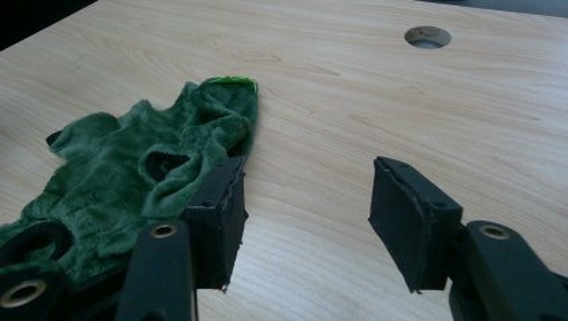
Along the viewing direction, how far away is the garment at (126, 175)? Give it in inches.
9 in
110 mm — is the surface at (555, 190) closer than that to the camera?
No
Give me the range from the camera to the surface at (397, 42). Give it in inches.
13 in
